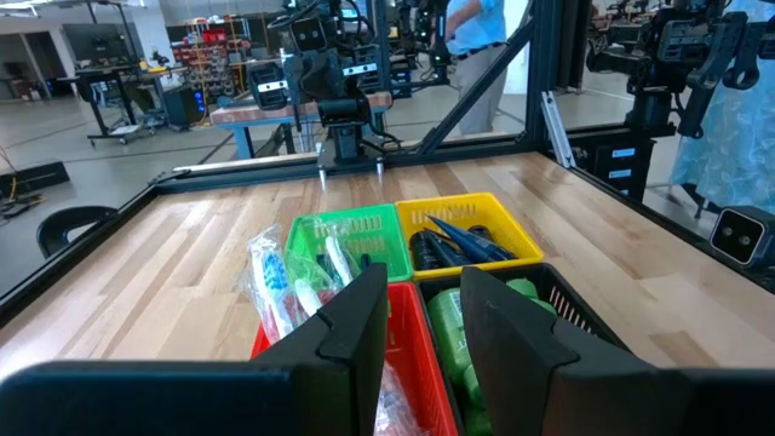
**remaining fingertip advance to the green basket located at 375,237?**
32.6cm

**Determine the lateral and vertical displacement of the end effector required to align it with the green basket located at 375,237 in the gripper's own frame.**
left: 2.8cm, down: 11.8cm

